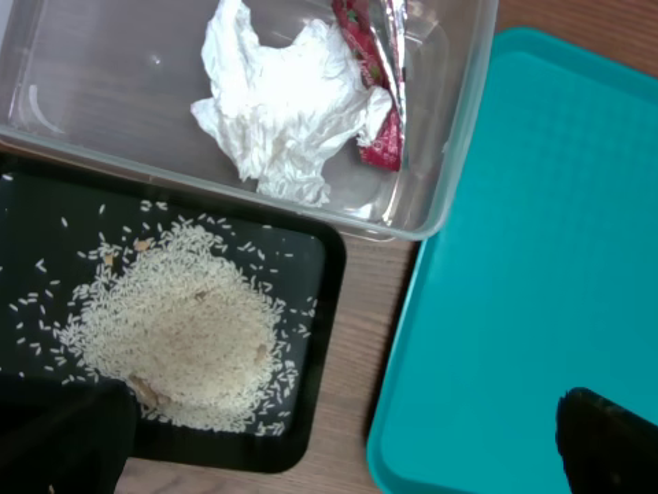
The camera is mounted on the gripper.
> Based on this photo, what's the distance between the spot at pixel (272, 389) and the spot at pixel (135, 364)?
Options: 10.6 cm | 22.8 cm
10.6 cm
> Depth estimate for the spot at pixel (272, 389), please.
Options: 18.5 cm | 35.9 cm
35.9 cm
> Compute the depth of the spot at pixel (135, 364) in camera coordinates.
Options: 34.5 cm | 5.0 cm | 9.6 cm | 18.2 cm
34.5 cm
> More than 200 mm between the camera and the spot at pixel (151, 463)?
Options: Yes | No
Yes
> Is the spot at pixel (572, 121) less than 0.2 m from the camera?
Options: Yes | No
No
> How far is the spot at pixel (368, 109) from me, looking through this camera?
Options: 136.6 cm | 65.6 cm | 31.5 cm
31.5 cm
